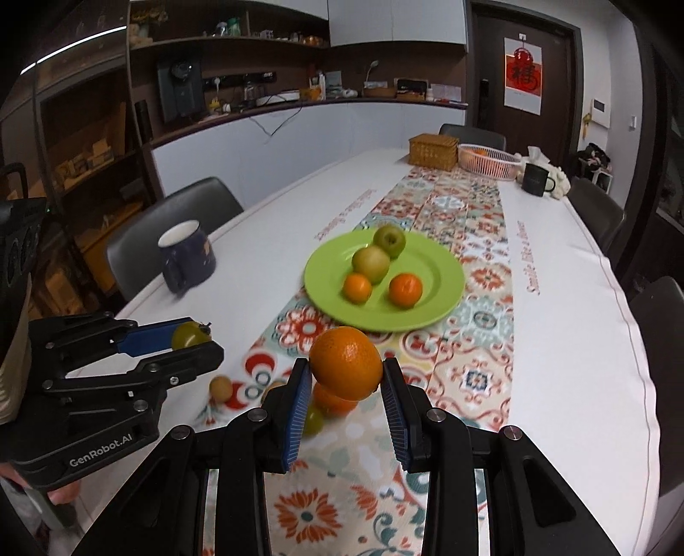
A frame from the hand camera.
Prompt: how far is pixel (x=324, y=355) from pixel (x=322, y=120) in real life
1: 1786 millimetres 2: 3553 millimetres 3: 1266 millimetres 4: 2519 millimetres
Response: 1

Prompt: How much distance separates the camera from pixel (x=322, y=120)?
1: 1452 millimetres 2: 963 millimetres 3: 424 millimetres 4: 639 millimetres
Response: 1

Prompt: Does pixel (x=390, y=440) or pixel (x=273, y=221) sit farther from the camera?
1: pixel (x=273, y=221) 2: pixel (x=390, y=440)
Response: 1

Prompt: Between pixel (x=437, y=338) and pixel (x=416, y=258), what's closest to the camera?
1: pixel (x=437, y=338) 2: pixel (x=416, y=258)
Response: 1

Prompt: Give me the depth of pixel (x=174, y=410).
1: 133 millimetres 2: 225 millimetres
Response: 2

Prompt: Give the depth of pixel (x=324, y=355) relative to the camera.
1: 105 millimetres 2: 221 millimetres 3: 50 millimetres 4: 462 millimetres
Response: 1

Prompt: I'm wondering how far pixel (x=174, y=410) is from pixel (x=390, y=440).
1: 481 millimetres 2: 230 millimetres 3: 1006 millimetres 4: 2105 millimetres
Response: 2

